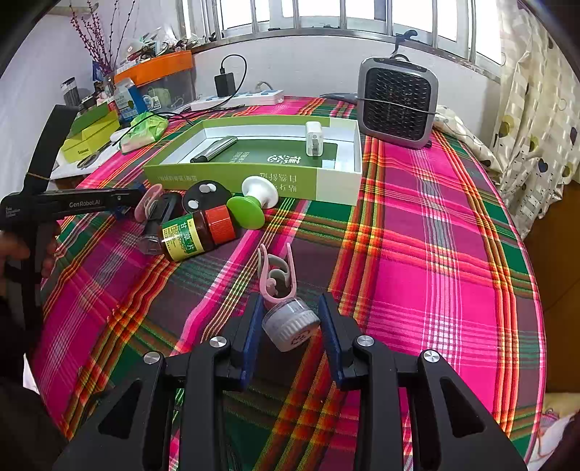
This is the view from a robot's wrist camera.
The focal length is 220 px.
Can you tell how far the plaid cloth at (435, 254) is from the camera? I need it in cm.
That's 15.3 centimeters.
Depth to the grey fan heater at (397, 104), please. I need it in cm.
Approximately 23.6 centimeters.
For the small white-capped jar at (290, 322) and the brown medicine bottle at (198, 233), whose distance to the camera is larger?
Looks like the brown medicine bottle.
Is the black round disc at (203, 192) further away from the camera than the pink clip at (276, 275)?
Yes.
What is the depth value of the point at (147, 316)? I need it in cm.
Maybe 13.1 centimeters.
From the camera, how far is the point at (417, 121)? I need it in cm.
Looks like 23.7 centimeters.
